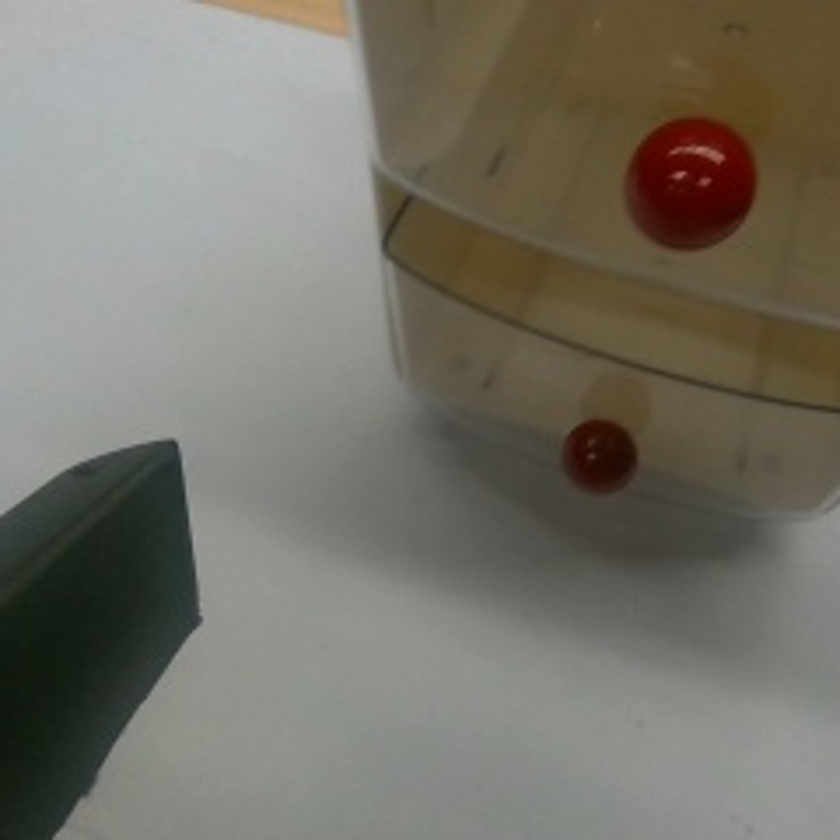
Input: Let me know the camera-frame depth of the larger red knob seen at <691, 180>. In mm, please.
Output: 99 mm
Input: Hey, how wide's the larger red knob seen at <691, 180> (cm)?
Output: 1.6 cm
